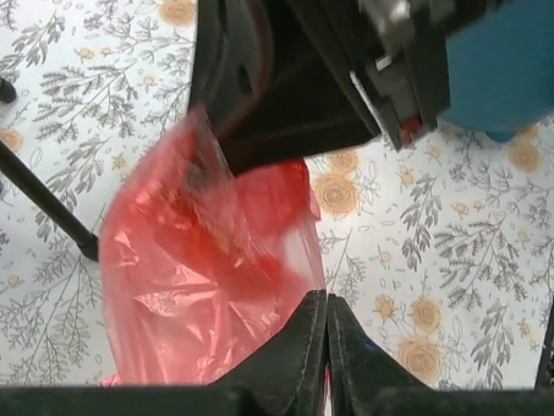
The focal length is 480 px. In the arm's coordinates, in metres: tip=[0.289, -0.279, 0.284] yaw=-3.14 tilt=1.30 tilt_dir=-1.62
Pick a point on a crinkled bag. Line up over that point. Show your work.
Crinkled bag: at (212, 260)
Where the gripper would land: (271, 399)
Offset right in the picture ≈ -0.037 m
Offset up in the picture ≈ 0.018 m
Picture right, in the arm's axes = (cos(yaw), sin(yaw)) = (cos(-3.14), sin(-3.14)) = (-1.000, -0.002)
Picture up, in the arm's axes = (-sin(yaw), cos(yaw)) = (0.002, -1.000)
Move = offset right * picture right + offset up * picture up = -0.037 * (-1.000, -0.002) + 0.018 * (0.002, -1.000) = (0.037, -0.018) m
Target = tip + move = (0.289, -0.279) + (0.037, -0.018) = (0.326, -0.297) m
Distance to move = sqrt(0.037^2 + (-0.018)^2) = 0.041 m
Lined up before moving (within 0.02 m)? 0.041 >= 0.02, so no
